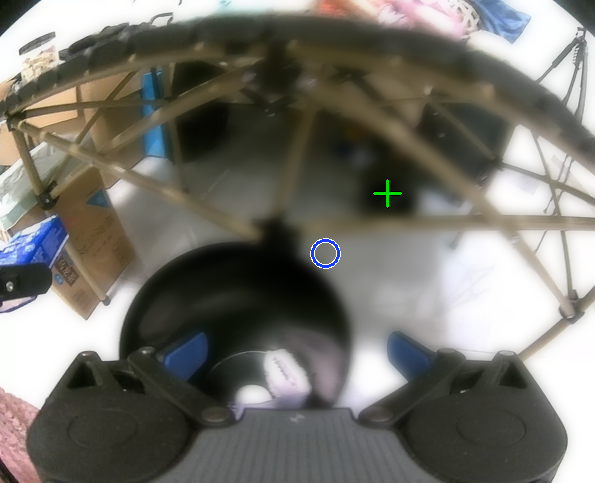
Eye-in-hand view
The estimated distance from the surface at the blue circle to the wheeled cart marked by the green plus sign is 24.1 centimetres.
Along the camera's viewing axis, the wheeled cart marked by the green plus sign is 69.7 centimetres out.
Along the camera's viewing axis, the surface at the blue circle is 66.6 centimetres out.
